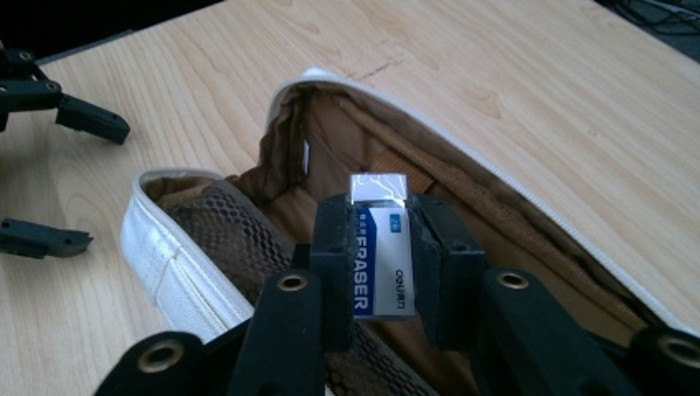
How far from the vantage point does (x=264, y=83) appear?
0.949ft

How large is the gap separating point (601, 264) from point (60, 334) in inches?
10.01

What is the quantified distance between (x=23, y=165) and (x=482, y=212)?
30.3 cm

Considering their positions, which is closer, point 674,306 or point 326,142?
point 326,142

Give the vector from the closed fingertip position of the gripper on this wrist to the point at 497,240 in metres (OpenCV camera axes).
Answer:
(0.045, 0.009, 0.017)

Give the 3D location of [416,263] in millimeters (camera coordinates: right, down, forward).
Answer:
(15, 15, 81)

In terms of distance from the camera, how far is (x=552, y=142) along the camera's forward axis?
0.260 meters

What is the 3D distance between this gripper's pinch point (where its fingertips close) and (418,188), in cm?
3.5

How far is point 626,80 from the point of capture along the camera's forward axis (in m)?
0.292

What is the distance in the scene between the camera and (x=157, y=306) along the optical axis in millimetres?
128

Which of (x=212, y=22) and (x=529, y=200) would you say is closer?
(x=529, y=200)

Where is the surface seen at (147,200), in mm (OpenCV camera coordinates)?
(-72, 1, 128)

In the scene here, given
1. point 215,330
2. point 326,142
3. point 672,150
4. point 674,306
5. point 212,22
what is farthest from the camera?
point 212,22

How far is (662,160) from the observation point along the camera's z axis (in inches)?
9.93

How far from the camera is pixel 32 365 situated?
0.187m

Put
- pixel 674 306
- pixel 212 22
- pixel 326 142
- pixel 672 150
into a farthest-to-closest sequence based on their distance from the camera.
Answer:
pixel 212 22
pixel 672 150
pixel 674 306
pixel 326 142

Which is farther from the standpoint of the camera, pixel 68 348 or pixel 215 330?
pixel 68 348

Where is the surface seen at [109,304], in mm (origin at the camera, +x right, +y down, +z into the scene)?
(-136, 61, 203)

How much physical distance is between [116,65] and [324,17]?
0.605ft

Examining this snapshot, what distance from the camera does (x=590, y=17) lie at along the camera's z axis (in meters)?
0.332

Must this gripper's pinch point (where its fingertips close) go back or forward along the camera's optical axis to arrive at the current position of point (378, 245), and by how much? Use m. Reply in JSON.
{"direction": "back", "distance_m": 0.027}

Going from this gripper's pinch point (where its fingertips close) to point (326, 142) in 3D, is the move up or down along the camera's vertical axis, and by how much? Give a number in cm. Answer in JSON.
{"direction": "up", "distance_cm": 3.3}

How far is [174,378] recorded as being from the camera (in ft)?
0.167

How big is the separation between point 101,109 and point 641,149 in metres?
0.380

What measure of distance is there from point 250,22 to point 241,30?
0.013m

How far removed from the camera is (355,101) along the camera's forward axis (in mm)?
143

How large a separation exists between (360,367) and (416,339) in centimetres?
6.5
